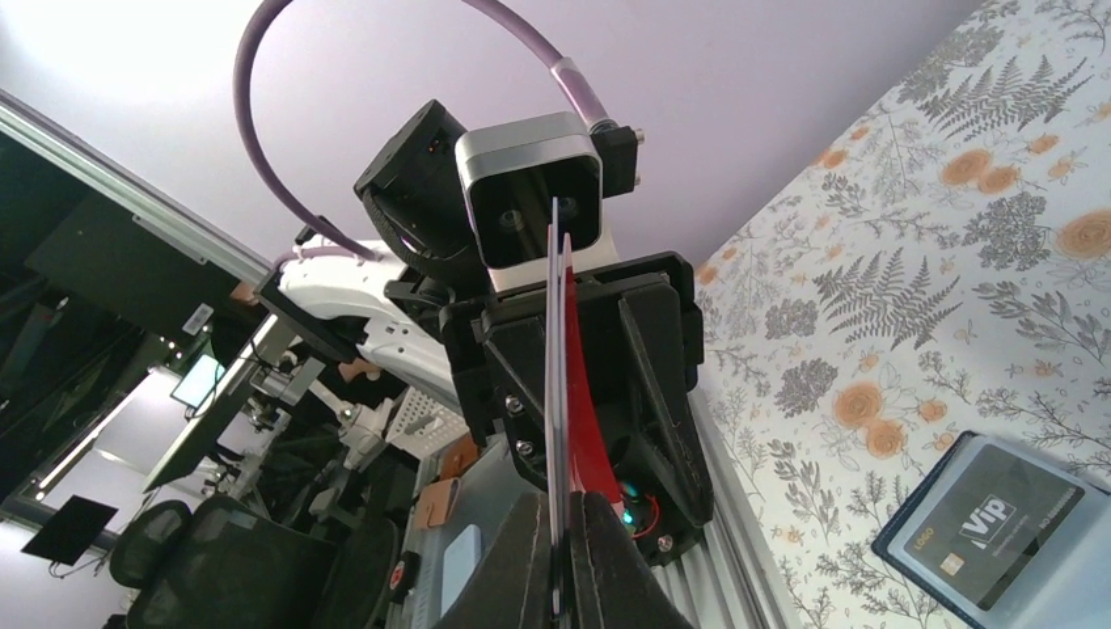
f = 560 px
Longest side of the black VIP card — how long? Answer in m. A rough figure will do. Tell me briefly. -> Roughly 0.08 m.
